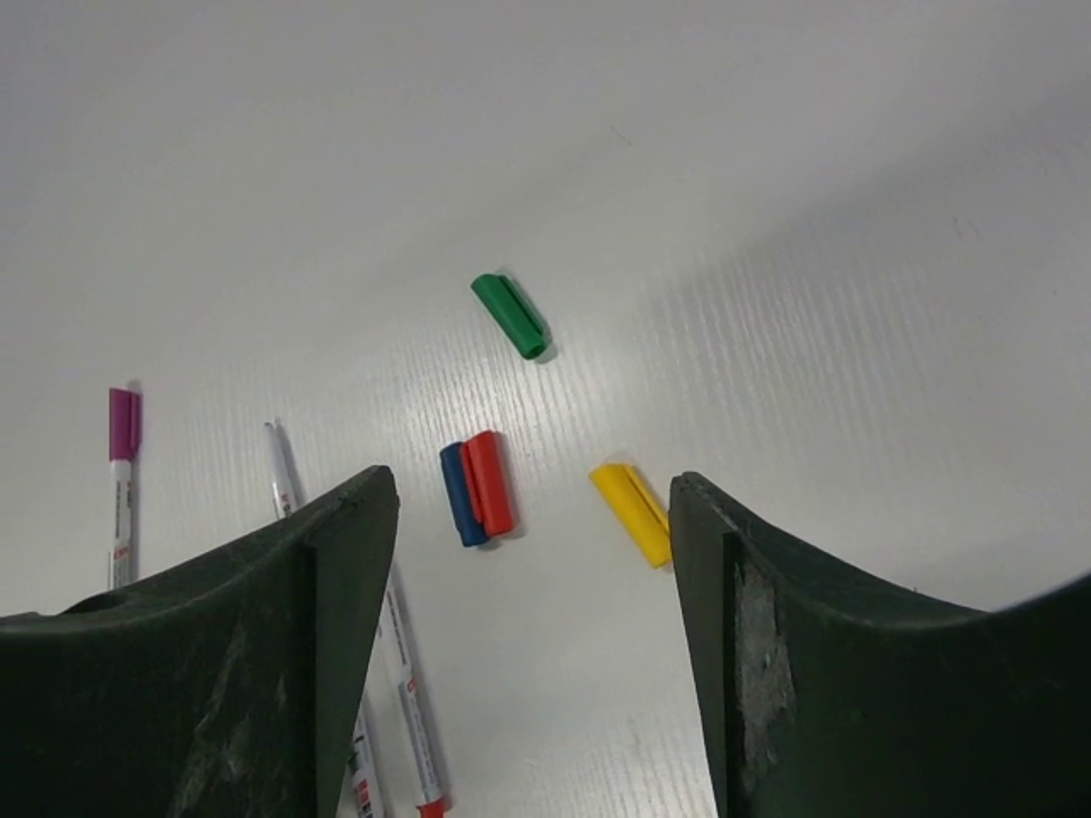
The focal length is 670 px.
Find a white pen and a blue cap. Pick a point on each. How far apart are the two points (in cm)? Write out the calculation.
White pen: at (362, 783), depth ~ 27.1 cm
Blue cap: at (471, 532), depth ~ 26.5 cm
Difference in the image plane ~ 11.3 cm
Depth difference = 27.1 - 26.5 = 0.6 cm
Distance = sqrt(difference in the image plane**2 + depth difference**2) = sqrt(11.3**2 + 0.6**2) = 11.3 cm
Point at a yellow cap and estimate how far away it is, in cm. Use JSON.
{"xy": [619, 484], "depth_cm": 24.3}
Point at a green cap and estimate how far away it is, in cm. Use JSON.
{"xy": [502, 297], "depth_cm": 27.4}
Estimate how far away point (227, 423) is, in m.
0.341
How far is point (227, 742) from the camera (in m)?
0.075
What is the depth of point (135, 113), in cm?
41.4
